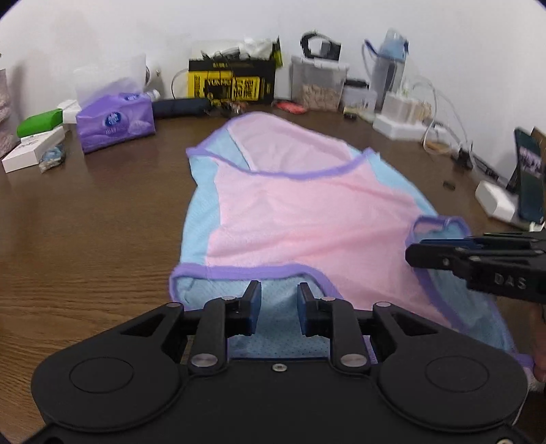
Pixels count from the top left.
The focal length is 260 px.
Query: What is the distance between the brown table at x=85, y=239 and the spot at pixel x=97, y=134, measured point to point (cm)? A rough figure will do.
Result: 21cm
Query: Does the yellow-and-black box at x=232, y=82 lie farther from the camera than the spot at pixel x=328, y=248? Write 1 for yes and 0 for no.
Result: 1
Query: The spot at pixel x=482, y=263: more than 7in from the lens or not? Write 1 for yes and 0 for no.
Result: 0
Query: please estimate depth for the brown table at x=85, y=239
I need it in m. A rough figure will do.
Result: 0.17m
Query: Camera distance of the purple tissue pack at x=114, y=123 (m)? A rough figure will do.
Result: 0.29m
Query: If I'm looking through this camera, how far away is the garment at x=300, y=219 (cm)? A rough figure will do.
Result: 22cm
